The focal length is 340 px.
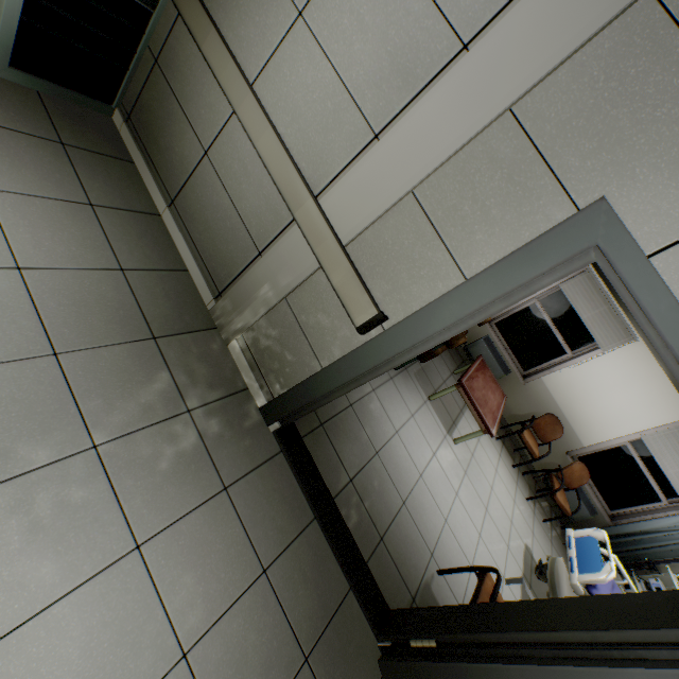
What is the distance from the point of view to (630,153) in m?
1.23

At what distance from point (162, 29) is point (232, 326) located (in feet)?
6.81

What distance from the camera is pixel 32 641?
1199 mm

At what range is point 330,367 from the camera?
2.04 m

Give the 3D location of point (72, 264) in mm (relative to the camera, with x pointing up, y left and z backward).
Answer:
(427, 1524, -1938)

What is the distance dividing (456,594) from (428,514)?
67cm

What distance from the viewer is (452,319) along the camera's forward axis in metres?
1.63

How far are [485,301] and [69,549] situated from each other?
80.3 inches

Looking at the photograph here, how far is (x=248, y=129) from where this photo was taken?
203 cm

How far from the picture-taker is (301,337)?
214 centimetres

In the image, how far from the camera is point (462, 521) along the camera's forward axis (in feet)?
12.1

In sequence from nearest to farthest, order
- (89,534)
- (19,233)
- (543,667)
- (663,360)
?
(663,360) < (89,534) < (543,667) < (19,233)

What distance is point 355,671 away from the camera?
6.59 ft

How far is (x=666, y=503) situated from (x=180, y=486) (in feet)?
23.8

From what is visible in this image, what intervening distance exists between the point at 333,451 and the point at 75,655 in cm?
178

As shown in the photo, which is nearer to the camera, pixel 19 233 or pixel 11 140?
pixel 19 233

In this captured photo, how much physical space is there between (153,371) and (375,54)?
203 centimetres

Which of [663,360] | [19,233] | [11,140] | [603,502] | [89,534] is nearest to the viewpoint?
[663,360]

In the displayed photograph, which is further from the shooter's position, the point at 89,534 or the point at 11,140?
the point at 11,140

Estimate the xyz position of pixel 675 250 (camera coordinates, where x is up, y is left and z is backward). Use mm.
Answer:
(317, -1202, -1215)

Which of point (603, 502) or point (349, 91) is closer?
point (349, 91)

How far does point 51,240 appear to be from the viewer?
192 cm

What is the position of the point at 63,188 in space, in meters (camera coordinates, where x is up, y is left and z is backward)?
(0.95, 1.73, -2.12)
